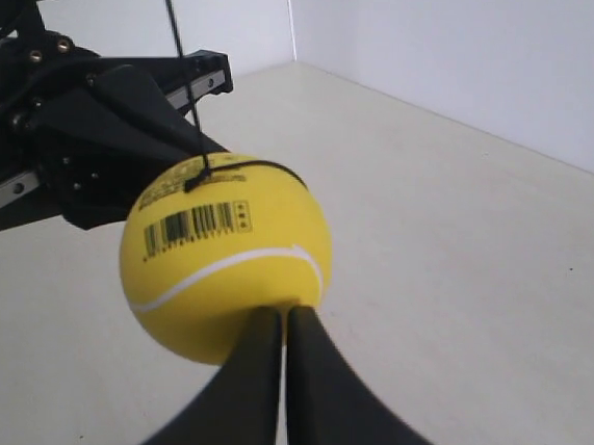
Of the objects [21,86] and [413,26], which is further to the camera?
[413,26]

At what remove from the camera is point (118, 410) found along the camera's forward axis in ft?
1.132

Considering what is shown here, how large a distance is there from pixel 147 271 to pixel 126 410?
0.269m

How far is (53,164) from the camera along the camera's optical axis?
0.185m

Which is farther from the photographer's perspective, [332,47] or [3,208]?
[332,47]

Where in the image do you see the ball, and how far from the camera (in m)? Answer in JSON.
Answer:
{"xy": [225, 256], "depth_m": 0.109}

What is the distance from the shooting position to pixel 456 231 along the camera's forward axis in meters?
0.463

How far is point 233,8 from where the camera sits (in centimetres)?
83.7

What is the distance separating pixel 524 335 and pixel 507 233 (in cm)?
12.0

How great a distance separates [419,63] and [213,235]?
23.97 inches

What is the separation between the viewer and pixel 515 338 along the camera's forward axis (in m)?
0.355

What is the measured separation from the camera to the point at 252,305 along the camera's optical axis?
0.364ft

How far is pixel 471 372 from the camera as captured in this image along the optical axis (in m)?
0.336

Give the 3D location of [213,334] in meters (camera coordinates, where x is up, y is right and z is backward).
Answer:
(-0.025, -0.018, -0.113)

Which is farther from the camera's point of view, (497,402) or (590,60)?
(590,60)

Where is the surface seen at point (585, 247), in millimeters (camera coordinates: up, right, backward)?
(-20, 233, -424)

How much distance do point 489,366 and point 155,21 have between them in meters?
0.682

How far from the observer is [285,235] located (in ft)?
0.378
